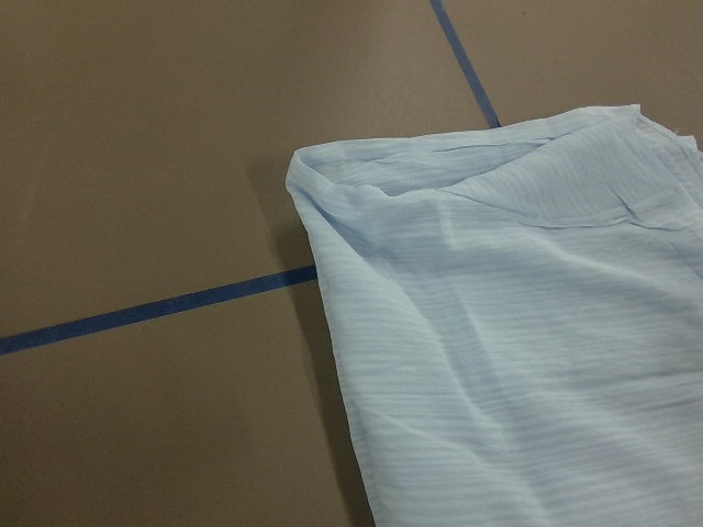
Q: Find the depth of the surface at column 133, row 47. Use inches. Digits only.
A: 15.0
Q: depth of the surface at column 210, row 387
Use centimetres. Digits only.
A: 29.3
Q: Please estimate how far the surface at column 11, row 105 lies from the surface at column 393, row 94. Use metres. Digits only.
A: 0.272
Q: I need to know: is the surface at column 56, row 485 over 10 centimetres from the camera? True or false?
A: True
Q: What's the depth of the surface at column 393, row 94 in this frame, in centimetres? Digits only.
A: 39.4
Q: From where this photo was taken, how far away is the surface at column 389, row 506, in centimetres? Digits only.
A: 27.9
